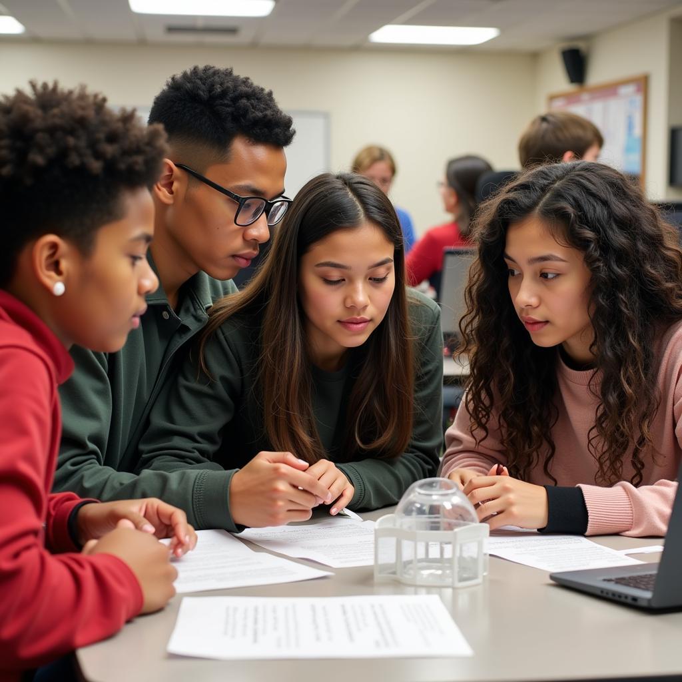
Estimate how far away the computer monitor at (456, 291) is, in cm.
343.2
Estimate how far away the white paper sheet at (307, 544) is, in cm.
133.3
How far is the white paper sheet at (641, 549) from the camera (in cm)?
131.2
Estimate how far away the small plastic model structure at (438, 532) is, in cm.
114.8
